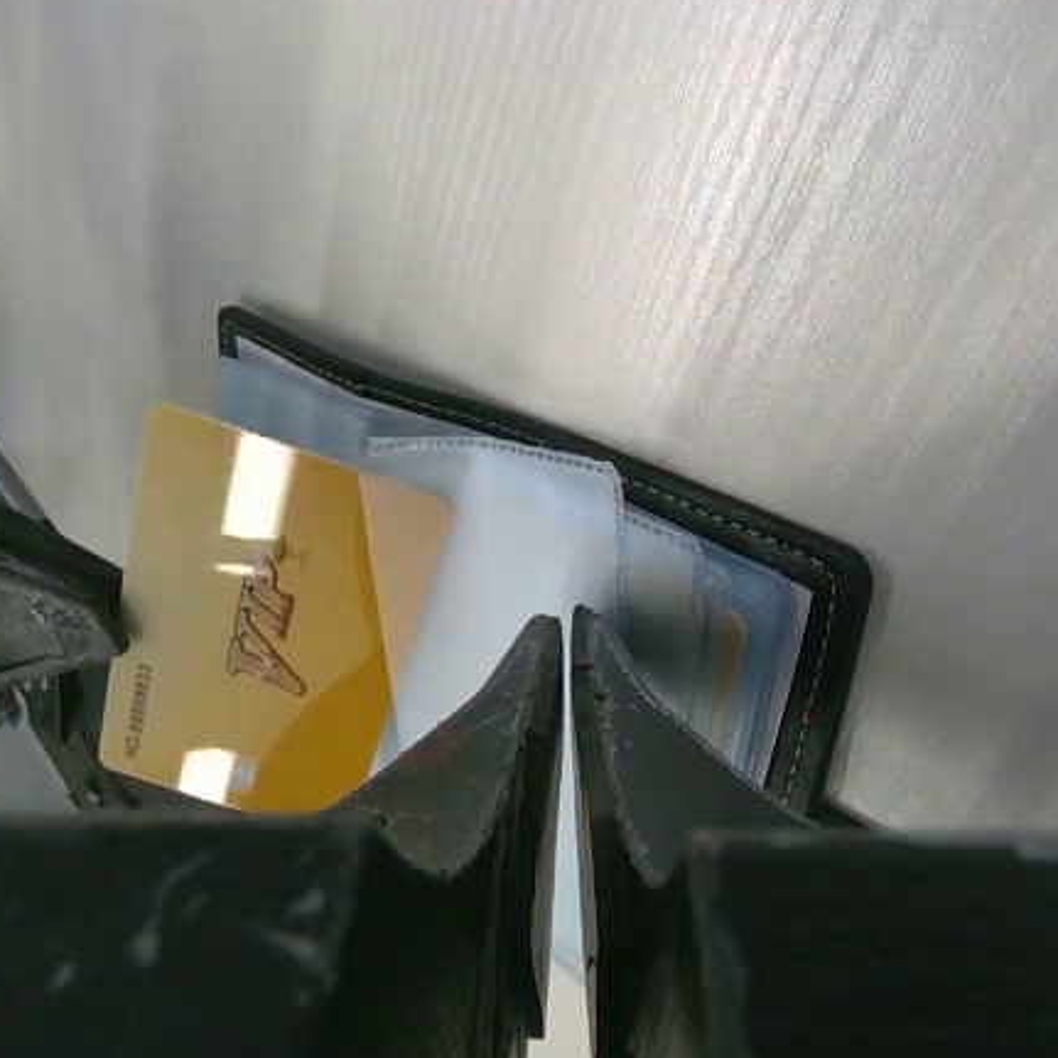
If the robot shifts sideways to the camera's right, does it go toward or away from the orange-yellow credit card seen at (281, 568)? away from
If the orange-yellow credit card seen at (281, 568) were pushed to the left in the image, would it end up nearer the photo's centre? no
